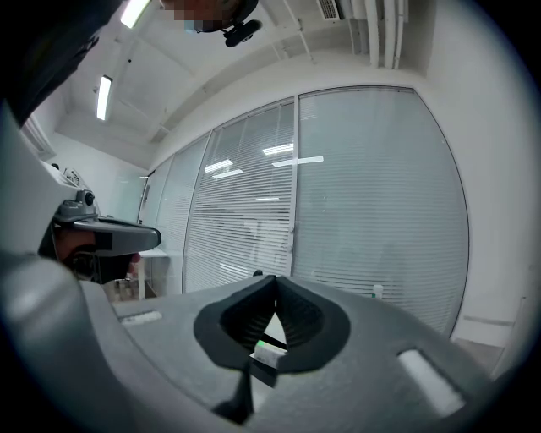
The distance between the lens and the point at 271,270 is 72 cm.
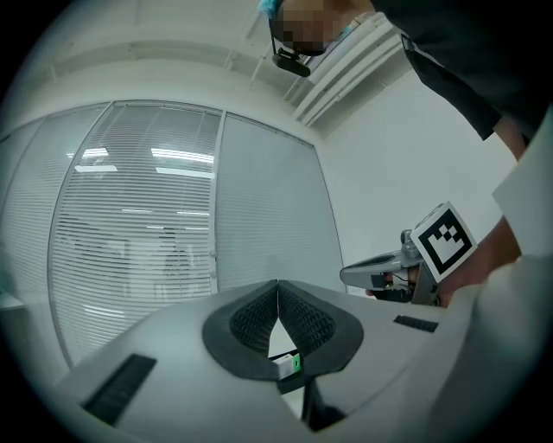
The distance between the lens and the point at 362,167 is 106 cm.
